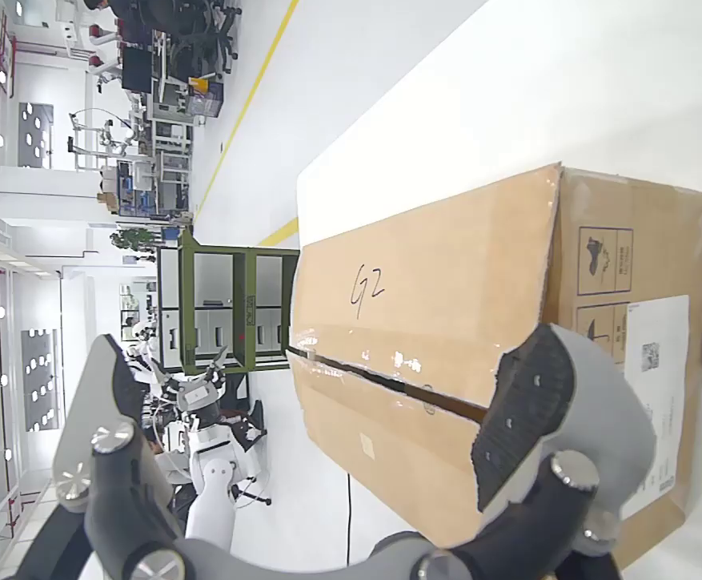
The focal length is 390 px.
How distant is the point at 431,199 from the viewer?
19.61 inches

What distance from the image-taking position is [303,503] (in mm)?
2405

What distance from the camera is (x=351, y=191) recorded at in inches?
26.74

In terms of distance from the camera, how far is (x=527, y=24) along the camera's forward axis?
0.371 meters

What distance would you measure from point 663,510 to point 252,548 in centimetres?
407.8

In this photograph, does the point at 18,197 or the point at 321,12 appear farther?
the point at 18,197

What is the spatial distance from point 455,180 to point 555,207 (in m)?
0.291

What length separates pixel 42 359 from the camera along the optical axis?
5636mm

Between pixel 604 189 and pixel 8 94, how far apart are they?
317.08 inches

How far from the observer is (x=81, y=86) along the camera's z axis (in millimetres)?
5681

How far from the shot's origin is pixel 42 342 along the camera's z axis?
5.673 m

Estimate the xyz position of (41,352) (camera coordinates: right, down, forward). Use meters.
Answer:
(-5.076, 1.002, 5.644)

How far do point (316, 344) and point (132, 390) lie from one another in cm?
31.1

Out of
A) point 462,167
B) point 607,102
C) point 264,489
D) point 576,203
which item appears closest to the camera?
point 576,203

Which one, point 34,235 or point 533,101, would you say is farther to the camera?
point 34,235

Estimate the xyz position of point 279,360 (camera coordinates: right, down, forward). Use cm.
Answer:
(-43.7, 42.1, 221.7)

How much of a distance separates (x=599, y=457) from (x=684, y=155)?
29.6 centimetres

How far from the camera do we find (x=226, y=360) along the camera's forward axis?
2122 millimetres

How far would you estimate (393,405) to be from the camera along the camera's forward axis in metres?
0.290

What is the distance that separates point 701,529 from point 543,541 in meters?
0.320

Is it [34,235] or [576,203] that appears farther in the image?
[34,235]

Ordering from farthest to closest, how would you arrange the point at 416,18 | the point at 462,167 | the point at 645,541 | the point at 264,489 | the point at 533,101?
the point at 264,489 → the point at 416,18 → the point at 462,167 → the point at 533,101 → the point at 645,541

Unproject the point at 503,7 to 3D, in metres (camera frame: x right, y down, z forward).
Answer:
(0.151, -0.280, 0.392)
